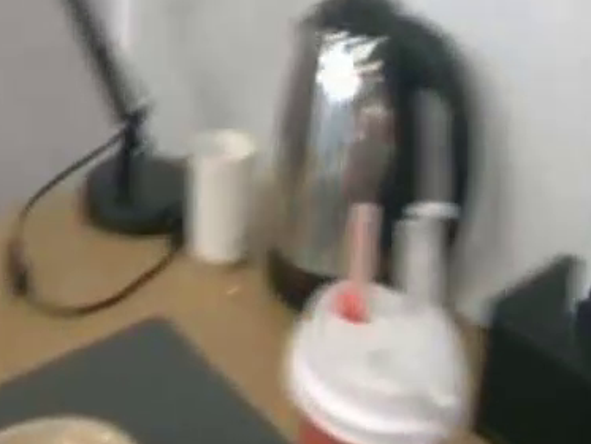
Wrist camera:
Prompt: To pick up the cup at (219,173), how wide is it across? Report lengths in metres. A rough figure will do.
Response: 0.07 metres

